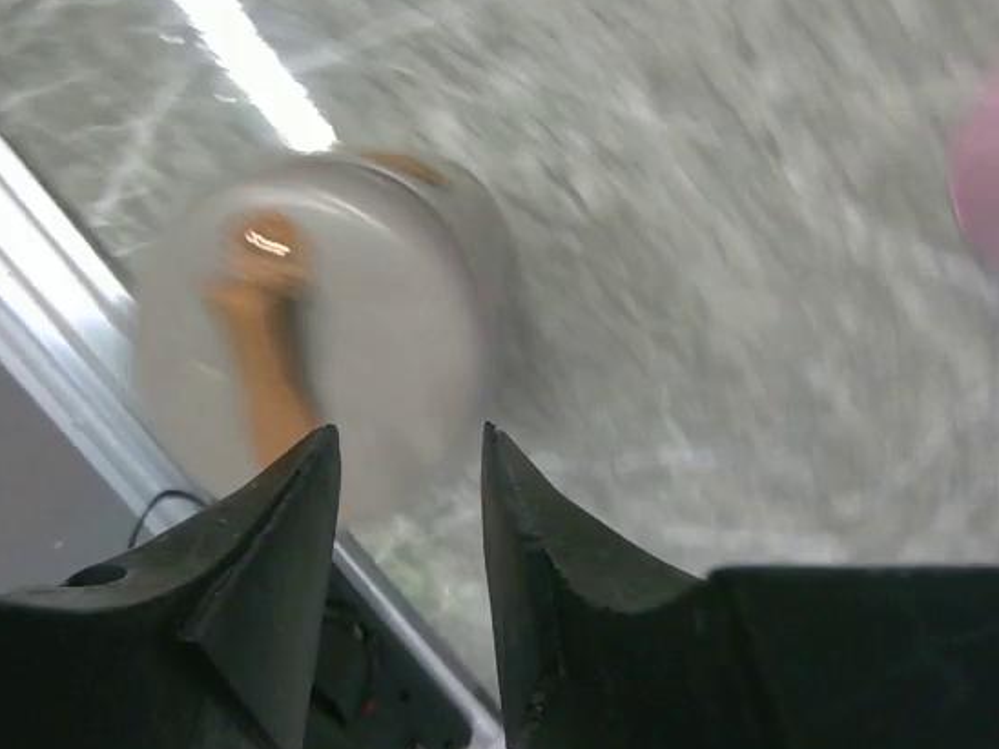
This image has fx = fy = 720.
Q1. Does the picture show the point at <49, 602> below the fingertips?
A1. yes

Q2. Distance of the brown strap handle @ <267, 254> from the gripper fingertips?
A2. 6.6 centimeters

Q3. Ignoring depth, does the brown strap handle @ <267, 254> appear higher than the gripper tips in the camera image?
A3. yes

